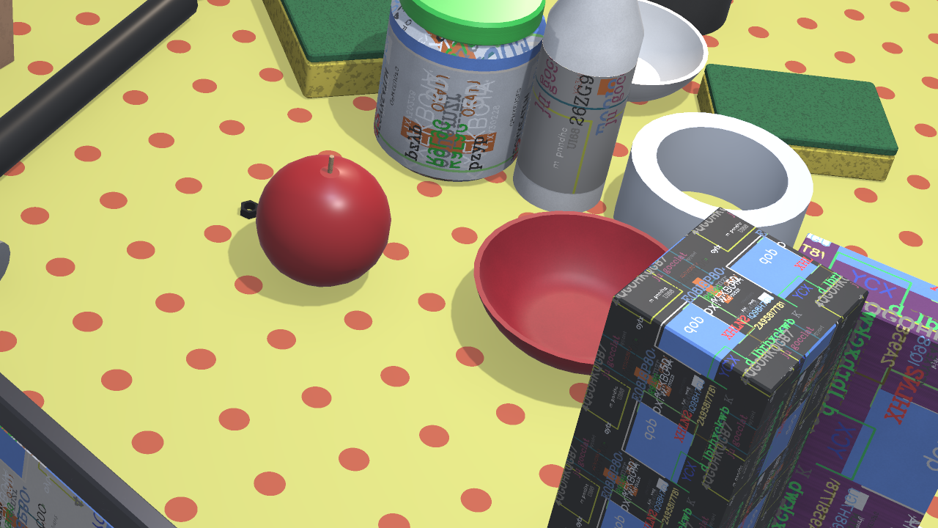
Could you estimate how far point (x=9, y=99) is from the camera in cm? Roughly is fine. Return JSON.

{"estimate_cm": 95}

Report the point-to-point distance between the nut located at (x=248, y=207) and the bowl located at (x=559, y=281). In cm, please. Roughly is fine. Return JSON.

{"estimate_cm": 18}

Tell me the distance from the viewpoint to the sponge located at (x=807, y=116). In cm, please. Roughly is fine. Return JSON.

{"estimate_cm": 102}

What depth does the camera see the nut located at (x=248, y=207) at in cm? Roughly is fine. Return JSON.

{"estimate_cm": 91}

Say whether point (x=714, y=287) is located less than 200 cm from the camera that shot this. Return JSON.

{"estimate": true}

